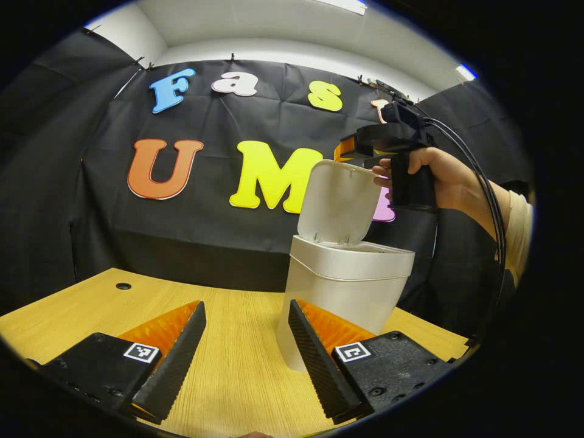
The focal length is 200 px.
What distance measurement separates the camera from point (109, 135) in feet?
1.43

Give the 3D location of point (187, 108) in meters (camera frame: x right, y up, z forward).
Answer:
(-0.401, 0.531, 0.596)

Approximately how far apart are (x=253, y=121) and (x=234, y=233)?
499mm

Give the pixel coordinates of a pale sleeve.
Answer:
(517,225)

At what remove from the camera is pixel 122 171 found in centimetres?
47.8

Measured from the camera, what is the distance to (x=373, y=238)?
751 mm

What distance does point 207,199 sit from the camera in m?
0.61

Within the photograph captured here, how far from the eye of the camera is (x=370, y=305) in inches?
9.38

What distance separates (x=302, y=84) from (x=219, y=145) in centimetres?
56.2

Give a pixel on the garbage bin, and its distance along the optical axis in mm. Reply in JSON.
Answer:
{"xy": [344, 292], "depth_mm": 221}

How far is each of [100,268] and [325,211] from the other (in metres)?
0.78

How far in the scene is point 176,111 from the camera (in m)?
0.58

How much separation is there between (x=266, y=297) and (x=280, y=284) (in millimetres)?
86

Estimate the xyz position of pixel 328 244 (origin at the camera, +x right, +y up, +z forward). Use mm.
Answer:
(78, -59, 401)

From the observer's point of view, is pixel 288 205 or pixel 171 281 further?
pixel 288 205

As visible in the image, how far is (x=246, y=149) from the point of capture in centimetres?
65.3

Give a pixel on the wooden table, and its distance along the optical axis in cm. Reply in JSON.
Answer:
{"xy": [118, 310], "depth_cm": 25.4}

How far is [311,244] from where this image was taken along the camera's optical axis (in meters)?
0.26

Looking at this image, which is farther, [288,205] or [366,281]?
[288,205]

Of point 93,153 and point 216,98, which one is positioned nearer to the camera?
point 93,153
